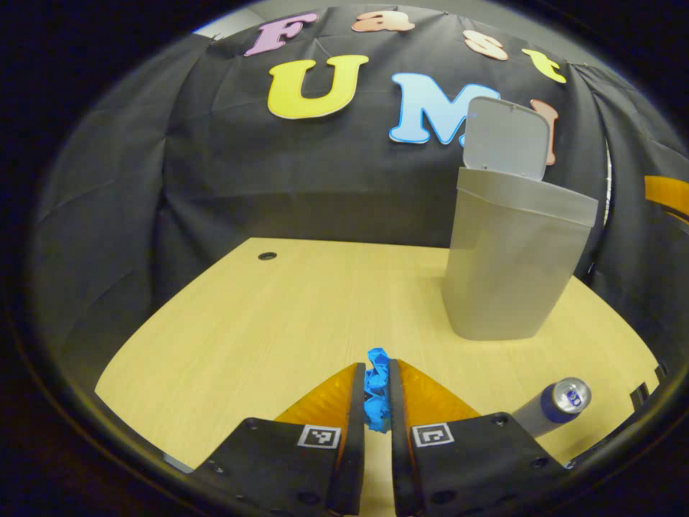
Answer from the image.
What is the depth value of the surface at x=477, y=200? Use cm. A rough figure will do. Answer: The surface at x=477, y=200 sits about 25 cm away.
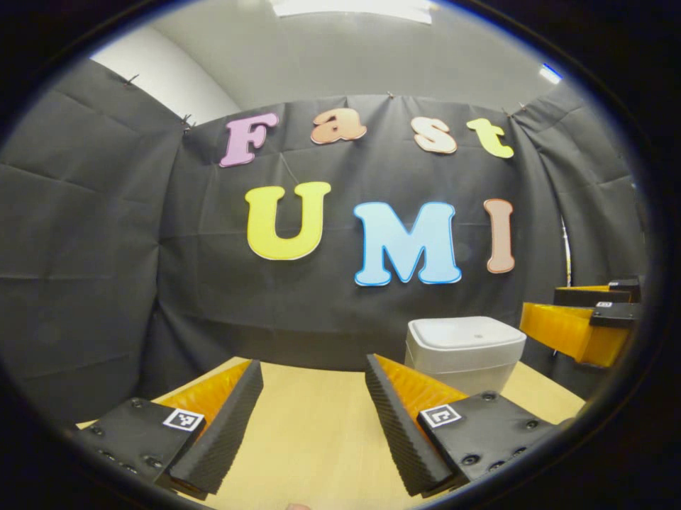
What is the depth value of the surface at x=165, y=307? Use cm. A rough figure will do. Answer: The surface at x=165, y=307 sits about 57 cm away.
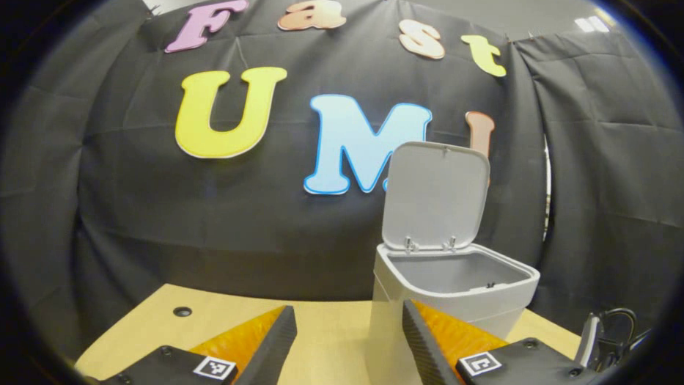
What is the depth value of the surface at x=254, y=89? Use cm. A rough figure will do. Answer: The surface at x=254, y=89 sits about 60 cm away.
